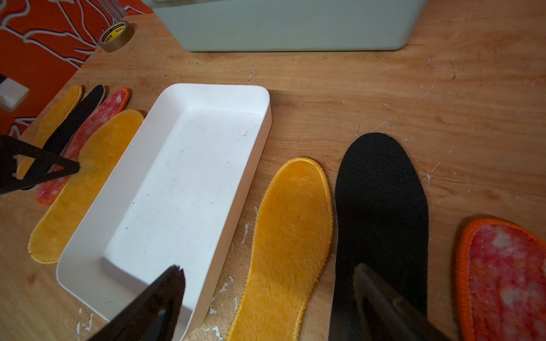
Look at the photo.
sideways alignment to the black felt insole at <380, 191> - right: 11.3cm
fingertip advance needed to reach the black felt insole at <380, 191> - 10.0cm
